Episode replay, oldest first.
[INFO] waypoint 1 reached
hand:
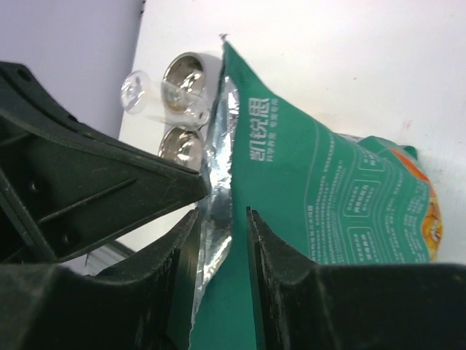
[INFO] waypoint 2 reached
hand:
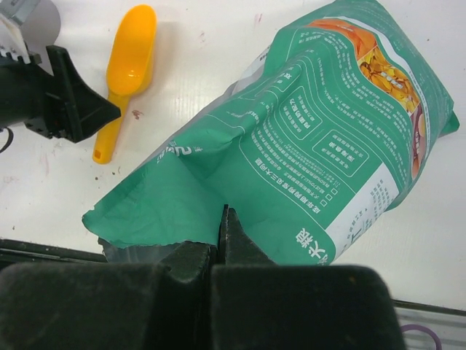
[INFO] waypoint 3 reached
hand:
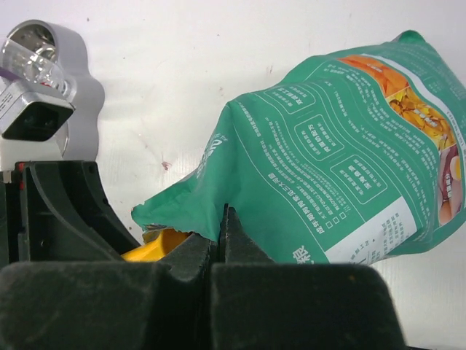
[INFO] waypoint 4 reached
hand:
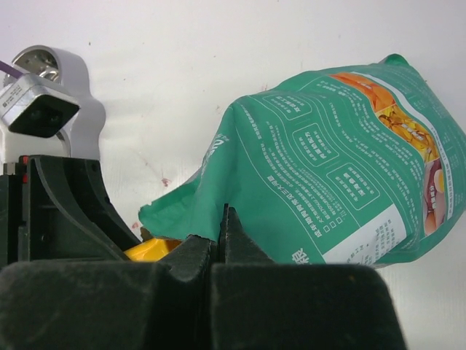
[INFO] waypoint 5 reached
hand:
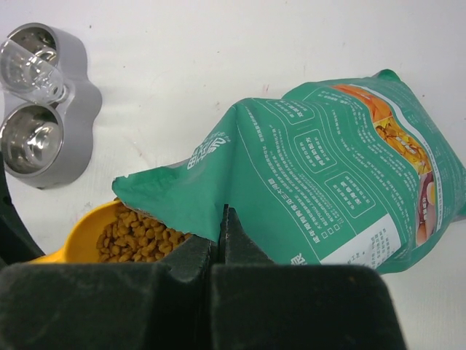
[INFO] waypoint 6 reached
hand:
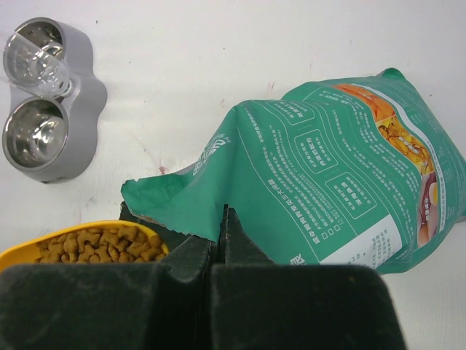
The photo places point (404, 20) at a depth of 43 cm.
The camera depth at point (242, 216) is 17 cm.
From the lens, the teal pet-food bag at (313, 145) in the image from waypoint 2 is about 17 cm away.
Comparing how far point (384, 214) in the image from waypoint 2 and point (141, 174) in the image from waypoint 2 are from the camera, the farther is point (384, 214) in the image from waypoint 2.
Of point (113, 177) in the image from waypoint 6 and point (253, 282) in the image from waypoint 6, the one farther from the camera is point (113, 177) in the image from waypoint 6.
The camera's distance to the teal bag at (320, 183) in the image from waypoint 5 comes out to 19 cm.
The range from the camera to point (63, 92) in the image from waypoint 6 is 47 cm.
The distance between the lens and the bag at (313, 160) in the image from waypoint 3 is 18 cm.
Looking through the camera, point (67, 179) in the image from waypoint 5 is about 50 cm away.
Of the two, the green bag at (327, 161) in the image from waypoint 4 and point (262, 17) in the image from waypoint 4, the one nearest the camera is the green bag at (327, 161) in the image from waypoint 4.
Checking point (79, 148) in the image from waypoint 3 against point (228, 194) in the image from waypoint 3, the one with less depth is point (228, 194) in the image from waypoint 3.
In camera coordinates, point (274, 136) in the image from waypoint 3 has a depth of 17 cm.
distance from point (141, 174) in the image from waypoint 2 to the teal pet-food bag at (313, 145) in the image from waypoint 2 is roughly 10 cm
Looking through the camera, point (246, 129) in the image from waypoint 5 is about 19 cm away.
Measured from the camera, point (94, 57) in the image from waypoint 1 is 77 cm away.
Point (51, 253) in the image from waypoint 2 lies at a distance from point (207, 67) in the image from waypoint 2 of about 40 cm.
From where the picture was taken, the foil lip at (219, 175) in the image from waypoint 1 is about 15 cm away.
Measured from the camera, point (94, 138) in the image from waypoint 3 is 51 cm away.
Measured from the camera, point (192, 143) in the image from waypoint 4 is 48 cm away.
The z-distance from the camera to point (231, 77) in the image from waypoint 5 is 48 cm.
